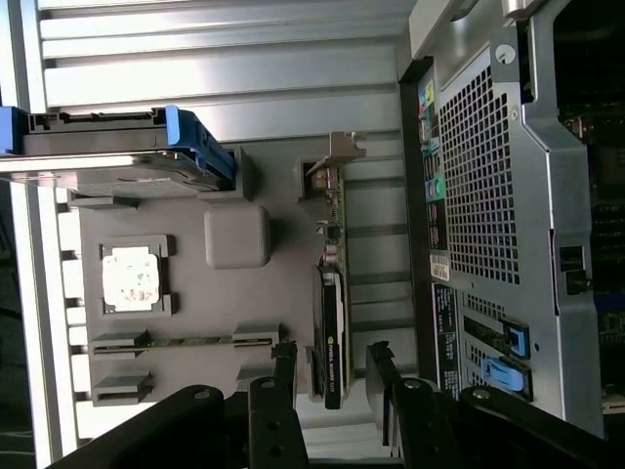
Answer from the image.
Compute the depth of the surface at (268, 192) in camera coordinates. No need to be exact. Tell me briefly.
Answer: 32 centimetres, roughly.
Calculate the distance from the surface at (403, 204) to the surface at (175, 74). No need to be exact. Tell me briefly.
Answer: About 22 centimetres apart.
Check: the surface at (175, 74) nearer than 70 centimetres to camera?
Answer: Yes.
